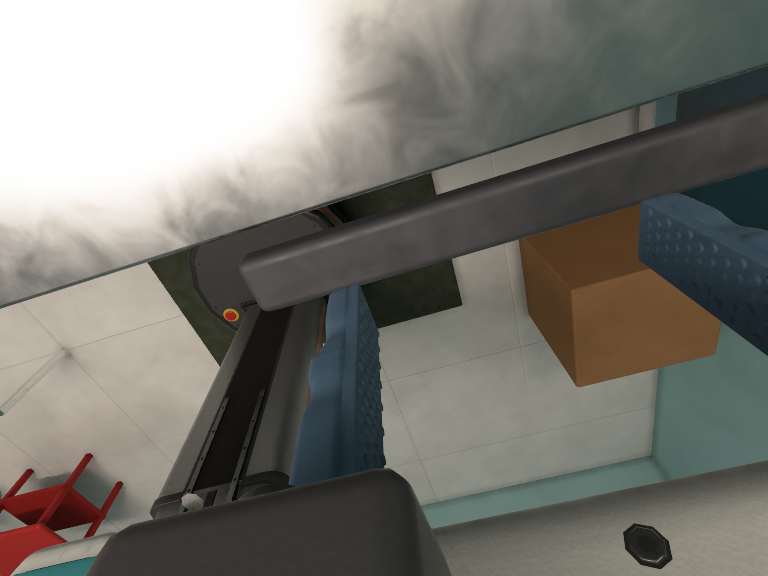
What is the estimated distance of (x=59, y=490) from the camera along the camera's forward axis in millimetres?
1723

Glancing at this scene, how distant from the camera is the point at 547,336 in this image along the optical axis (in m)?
1.375

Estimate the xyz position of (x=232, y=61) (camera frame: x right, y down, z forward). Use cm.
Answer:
(-11.3, -17.0, 28.5)

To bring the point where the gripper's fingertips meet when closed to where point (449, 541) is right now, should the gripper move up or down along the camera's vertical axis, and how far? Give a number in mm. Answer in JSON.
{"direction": "down", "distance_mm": 25}

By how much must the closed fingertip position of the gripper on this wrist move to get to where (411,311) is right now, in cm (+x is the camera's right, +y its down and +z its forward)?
(11.4, 8.7, 138.2)

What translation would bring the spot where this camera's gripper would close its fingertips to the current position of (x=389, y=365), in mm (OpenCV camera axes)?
(29, 334, 1539)

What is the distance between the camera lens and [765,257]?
0.277ft

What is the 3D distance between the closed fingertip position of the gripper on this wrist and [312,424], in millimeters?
60

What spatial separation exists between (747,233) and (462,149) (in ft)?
0.840

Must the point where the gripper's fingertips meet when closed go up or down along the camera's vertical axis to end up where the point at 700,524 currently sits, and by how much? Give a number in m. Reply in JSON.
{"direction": "down", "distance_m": 0.019}

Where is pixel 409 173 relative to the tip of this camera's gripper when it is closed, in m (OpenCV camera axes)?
(0.027, -0.107, 0.196)

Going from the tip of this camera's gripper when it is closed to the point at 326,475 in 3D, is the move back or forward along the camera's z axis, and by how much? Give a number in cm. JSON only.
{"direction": "back", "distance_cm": 6.5}

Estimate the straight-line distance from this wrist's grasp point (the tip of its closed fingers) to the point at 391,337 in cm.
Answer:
147.6

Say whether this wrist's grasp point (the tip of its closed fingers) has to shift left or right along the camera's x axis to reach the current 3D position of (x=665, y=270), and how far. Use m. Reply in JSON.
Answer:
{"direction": "right", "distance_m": 0.091}

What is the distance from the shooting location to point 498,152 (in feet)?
4.071

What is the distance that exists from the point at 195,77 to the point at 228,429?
646 millimetres

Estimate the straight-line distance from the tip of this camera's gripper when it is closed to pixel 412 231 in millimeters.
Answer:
212

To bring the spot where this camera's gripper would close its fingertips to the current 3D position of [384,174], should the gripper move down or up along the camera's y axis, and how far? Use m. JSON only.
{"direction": "up", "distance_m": 0.105}

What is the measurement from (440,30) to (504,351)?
1538 millimetres

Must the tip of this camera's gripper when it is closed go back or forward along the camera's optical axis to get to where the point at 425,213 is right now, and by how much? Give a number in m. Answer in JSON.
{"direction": "forward", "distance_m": 0.195}
